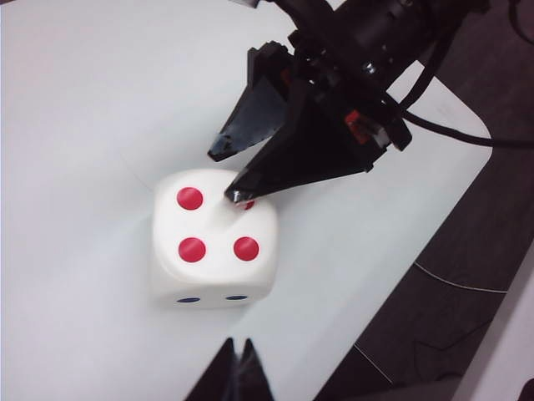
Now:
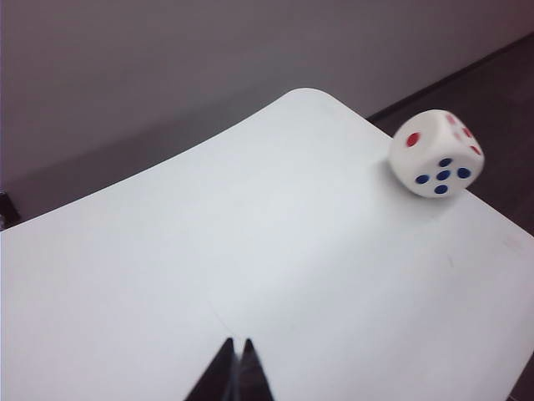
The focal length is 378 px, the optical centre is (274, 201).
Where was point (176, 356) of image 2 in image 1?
[82, 211]
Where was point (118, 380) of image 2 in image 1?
[10, 236]
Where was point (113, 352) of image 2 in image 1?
[1, 207]
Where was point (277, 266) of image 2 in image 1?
[201, 121]
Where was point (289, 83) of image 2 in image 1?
out of view
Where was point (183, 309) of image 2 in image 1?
[89, 162]
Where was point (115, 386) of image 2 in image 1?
[7, 242]
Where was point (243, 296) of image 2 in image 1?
[161, 151]
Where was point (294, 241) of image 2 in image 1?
[222, 96]
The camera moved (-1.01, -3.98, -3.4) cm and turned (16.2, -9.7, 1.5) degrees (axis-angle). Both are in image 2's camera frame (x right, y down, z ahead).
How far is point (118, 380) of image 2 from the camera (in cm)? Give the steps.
Match in image 1: (10, 236)
Lens distortion: small
With the camera's turn undone = (10, 236) rotated by (-16.2, 9.7, -1.5) degrees = (85, 347)
Disparity in x = 85 - 118 = -33 px
Pixels from centre = 85 - 274 = -189 px
Depth = (focal length * move right - pixels from centre * move ahead) / disparity = (378 * (-1.01) - (-189) * (-3.4)) / (-33) = (-381.78 - 642.6) / (-33) = -1024.38 / (-33) = 31.0 cm
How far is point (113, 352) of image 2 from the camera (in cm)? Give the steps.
Match in image 1: (1, 207)
Lens distortion: small
With the camera's turn undone = (1, 207) rotated by (-16.2, 9.7, -1.5) degrees = (81, 317)
Disparity in y = 317 - 352 = -35 px
Pixels from centre = 317 - 201 = 116 px
Depth = (focal length * move down - pixels from centre * move ahead) / disparity = (378 * (-3.98) - 116 * (-3.4)) / (-35) = (-1504.44 - (-394.4)) / (-35) = -1110.04 / (-35) = 31.7 cm
